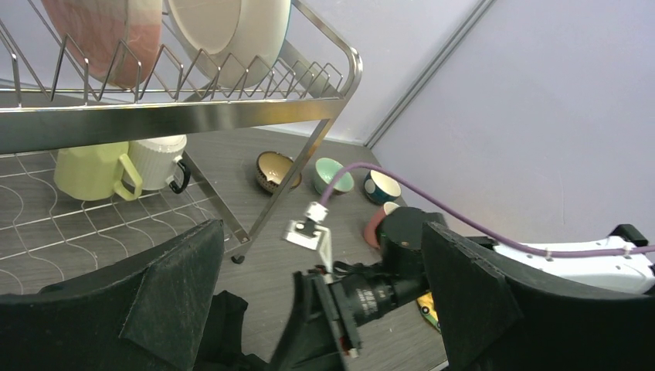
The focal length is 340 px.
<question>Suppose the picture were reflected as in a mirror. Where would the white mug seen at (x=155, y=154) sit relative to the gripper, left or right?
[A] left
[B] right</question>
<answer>[B]</answer>
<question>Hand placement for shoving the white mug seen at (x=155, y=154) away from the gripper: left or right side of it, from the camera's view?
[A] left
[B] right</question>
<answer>[B]</answer>
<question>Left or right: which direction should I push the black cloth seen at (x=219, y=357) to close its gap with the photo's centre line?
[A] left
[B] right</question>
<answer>[B]</answer>
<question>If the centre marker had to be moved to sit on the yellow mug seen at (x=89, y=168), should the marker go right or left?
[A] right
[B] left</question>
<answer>[B]</answer>
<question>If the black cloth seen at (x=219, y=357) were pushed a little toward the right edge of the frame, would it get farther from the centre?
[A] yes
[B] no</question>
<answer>[B]</answer>
